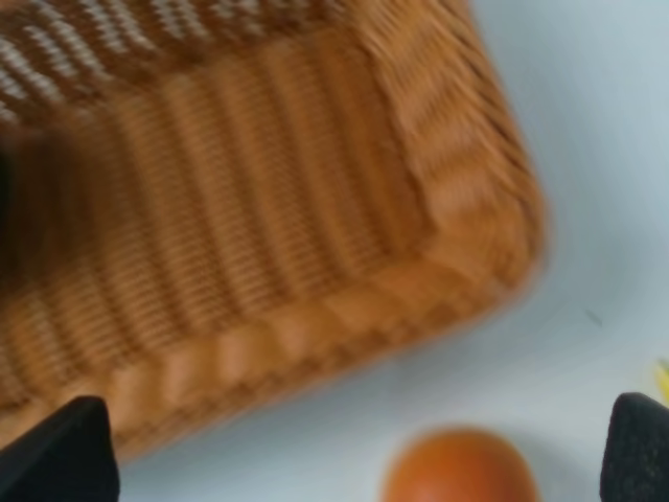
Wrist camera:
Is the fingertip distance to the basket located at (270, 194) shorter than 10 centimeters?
no

